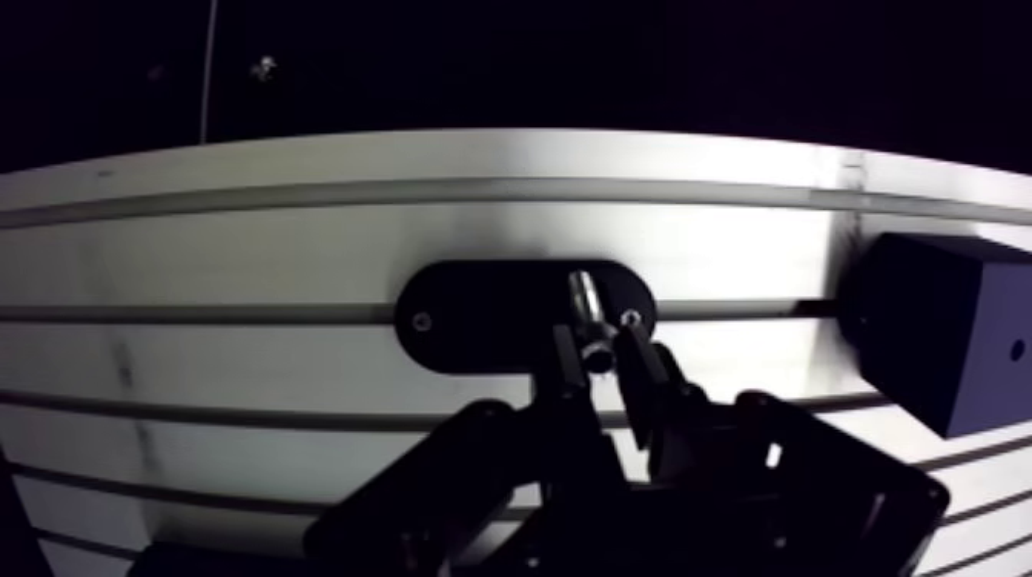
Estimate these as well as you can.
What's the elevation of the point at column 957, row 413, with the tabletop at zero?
Its height is 7.3 cm.

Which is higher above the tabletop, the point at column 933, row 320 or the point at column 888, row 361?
It's the point at column 933, row 320.

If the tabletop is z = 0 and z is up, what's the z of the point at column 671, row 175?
Its height is 0.0 cm.

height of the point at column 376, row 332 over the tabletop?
Its height is 0.0 cm.

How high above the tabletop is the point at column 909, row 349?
Its height is 3.8 cm.

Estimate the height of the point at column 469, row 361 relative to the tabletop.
It's 1.5 cm up.

